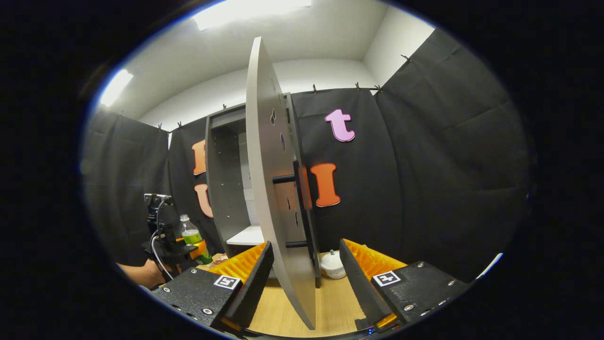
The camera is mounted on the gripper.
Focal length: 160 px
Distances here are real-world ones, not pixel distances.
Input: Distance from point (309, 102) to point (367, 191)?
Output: 775 mm
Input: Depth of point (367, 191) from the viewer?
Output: 858 mm
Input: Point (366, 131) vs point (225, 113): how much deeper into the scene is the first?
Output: 364 mm
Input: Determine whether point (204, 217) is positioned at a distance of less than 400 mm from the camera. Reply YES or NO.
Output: NO
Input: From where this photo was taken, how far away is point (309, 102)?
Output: 951 mm
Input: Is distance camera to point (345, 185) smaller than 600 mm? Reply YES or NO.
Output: NO
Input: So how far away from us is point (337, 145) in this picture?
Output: 902 mm
